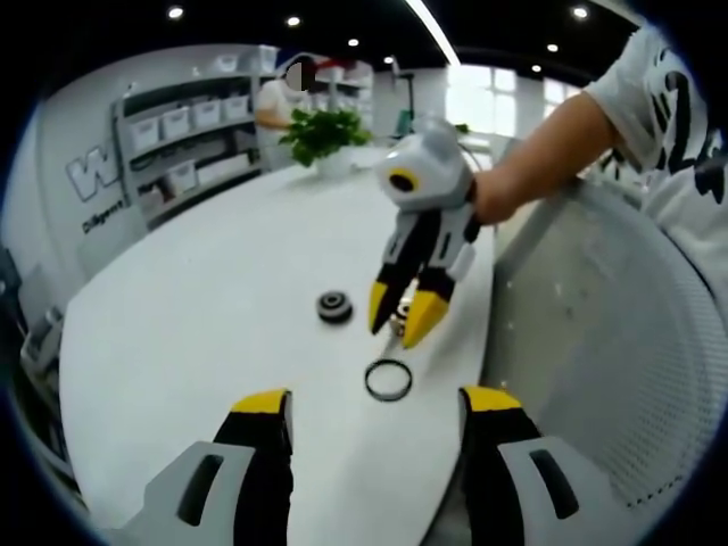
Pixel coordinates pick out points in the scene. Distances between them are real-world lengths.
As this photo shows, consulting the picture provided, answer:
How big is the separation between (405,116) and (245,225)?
6.162 ft

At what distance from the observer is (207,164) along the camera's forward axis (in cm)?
205.4

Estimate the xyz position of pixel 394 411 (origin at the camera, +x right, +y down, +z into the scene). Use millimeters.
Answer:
(19, 114, 187)

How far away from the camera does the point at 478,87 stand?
344.1cm

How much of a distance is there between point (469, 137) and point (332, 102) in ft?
8.687

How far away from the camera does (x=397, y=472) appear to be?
0.142 metres

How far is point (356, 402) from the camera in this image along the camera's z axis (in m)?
0.196

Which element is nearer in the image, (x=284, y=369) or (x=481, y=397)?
(x=481, y=397)

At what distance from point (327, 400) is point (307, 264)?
238mm

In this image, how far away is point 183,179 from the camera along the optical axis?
5.229ft

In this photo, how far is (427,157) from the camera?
17.3 cm

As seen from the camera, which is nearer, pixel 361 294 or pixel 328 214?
pixel 361 294

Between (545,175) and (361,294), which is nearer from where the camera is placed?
(545,175)

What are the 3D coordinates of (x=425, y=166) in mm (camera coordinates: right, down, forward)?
(43, -89, 175)

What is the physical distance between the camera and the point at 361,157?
4.363 ft

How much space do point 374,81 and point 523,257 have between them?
5.802 meters

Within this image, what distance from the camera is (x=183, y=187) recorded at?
1631 millimetres
